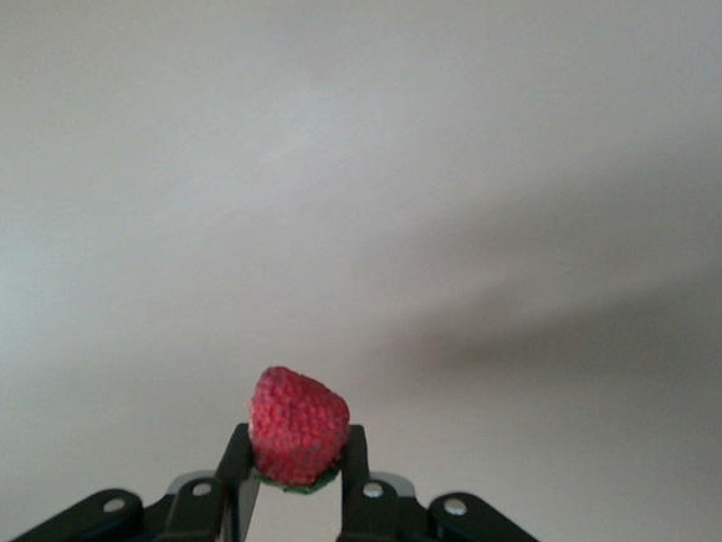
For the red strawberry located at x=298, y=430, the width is 3.0 cm.
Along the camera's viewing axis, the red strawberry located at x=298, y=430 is 14.0 cm out.
